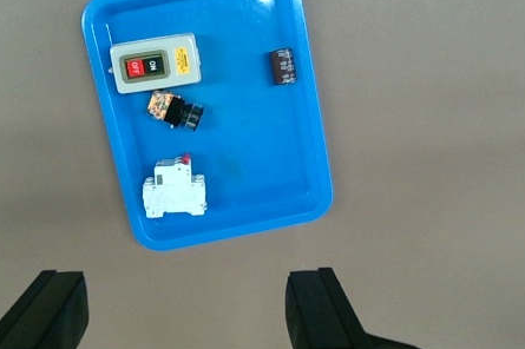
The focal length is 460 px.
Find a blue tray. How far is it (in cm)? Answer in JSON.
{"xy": [257, 149], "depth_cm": 60.4}
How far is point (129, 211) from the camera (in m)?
0.590
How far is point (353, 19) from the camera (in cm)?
57.6
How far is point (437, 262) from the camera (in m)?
0.644
